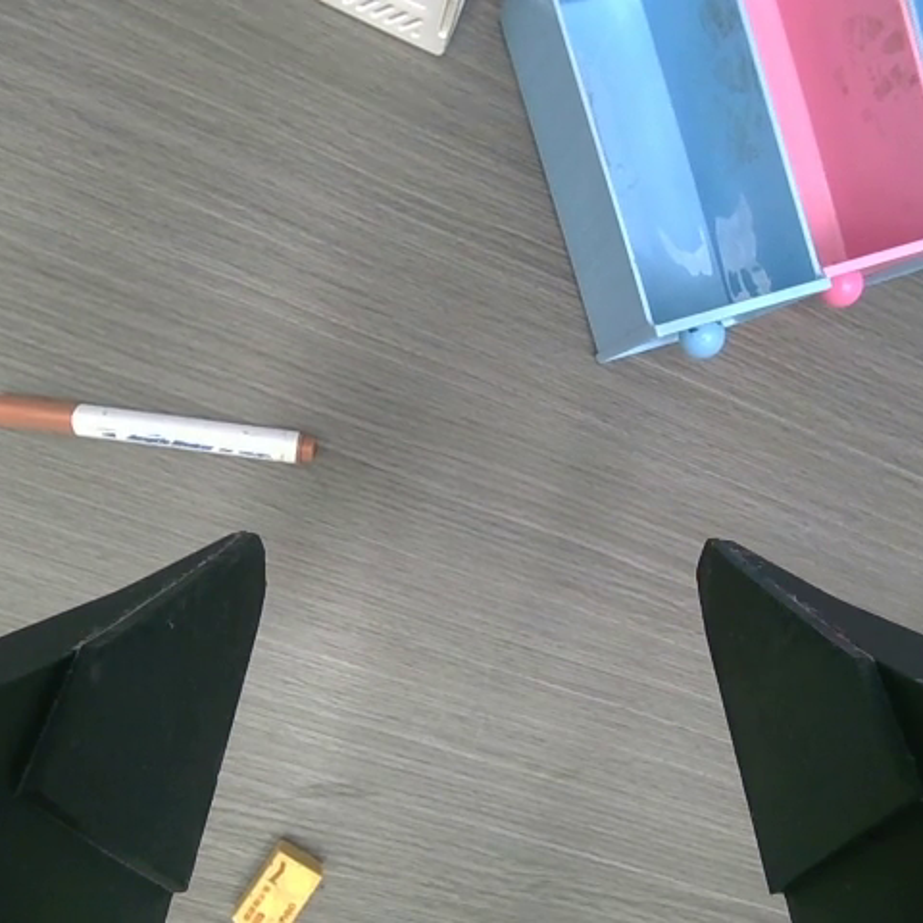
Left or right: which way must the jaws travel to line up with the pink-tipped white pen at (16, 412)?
left

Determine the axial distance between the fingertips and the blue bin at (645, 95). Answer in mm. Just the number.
278

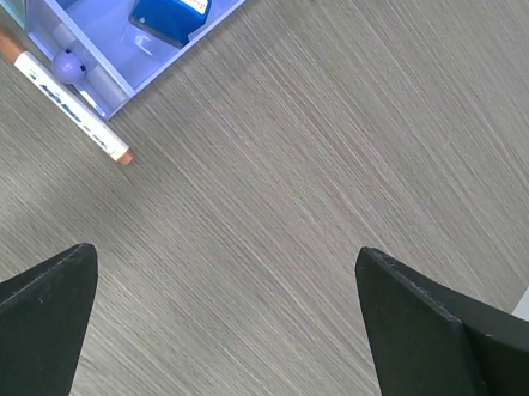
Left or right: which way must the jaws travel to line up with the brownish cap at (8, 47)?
left

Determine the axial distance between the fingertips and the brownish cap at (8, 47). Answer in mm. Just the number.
170

